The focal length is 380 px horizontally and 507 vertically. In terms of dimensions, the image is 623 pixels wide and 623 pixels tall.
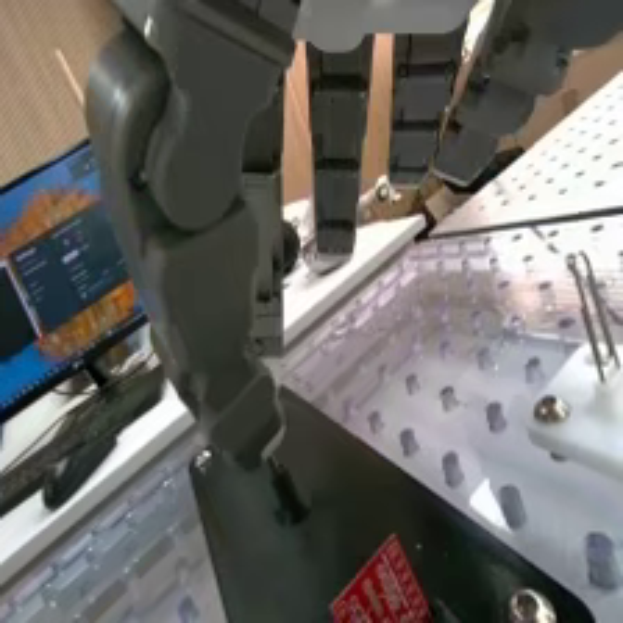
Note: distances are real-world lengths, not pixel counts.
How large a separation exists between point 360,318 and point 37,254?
31.45 inches

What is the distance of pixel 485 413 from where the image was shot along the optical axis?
147 mm

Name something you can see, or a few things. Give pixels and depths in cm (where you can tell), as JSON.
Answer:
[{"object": "clear container", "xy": [457, 354]}, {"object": "red label", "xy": [382, 588], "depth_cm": 8.3}]

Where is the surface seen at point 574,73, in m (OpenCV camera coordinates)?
(1.462, -1.007, 2.134)

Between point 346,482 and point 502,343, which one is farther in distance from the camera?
point 502,343

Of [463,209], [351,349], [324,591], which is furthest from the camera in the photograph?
[463,209]

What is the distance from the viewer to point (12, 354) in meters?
0.779

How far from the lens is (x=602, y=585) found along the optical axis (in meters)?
0.087

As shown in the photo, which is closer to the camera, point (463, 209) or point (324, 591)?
point (324, 591)

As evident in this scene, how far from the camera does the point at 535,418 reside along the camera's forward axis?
4.80 inches

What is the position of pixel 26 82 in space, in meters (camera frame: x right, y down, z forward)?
(-1.600, -0.952, 2.095)

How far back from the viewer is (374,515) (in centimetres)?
12.4

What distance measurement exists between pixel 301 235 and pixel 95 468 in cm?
65.3

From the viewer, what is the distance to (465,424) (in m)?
0.148

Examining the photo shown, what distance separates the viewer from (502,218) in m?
0.297

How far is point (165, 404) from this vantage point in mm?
606

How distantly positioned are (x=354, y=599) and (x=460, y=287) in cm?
19.0

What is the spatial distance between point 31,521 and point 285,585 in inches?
22.09
